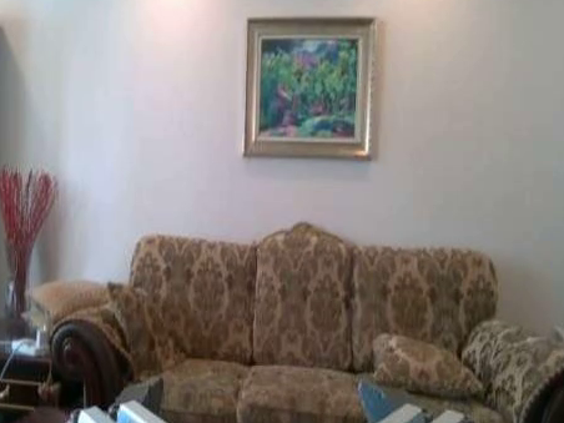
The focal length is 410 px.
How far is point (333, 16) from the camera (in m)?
2.55
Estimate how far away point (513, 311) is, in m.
2.43
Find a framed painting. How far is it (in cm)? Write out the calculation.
Location: (310, 64)
Opposite edges: (247, 85), (372, 88)
Size in the image = √((372 − 247)² + (88 − 85)²) = 125 px
Actual size ≈ 79.1 cm
Distance = focal length × actual size / size in the image = 410 × 79.1 / 125 = 259.4 cm
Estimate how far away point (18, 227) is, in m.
2.68
